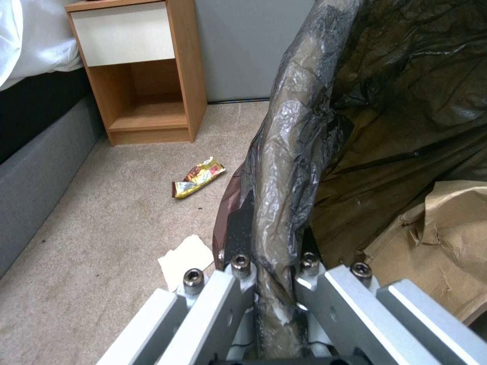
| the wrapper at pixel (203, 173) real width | 7.3 cm |
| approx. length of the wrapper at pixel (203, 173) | 18.4 cm |
